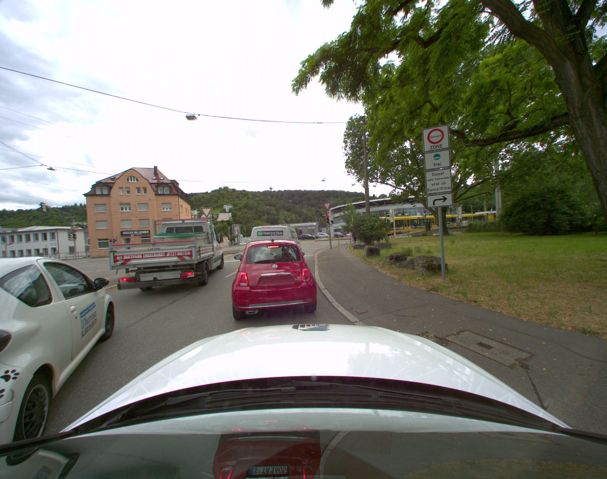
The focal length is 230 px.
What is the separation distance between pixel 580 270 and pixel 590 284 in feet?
5.28

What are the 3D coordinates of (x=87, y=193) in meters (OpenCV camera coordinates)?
(-41.56, -8.36, 42.92)

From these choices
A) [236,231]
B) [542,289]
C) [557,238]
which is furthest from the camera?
[236,231]

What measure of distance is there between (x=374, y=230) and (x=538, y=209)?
14249 mm

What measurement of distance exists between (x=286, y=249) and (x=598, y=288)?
601cm

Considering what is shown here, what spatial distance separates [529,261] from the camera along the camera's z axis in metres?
7.09

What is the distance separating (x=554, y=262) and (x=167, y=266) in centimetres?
1188

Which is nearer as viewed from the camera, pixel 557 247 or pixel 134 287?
pixel 134 287

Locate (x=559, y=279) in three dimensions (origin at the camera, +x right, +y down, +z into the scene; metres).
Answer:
(5.54, 0.91, 5.01)

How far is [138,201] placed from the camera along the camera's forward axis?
147 feet

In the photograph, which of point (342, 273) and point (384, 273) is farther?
point (342, 273)

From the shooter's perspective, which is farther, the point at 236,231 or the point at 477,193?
the point at 236,231

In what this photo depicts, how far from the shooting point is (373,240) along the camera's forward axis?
19.8 m

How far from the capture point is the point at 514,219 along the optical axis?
1983cm

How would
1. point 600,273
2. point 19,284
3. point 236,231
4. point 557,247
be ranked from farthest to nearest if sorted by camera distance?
point 236,231 → point 557,247 → point 600,273 → point 19,284

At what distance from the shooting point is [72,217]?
26.5 metres

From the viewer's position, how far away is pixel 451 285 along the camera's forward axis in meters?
5.44

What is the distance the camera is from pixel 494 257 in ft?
27.3

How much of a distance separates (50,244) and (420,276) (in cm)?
7255

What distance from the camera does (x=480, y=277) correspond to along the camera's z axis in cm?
567

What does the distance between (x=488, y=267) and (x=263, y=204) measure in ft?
104

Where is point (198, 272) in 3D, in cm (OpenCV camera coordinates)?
(-324, 100, 673)

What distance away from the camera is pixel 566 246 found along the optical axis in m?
9.63
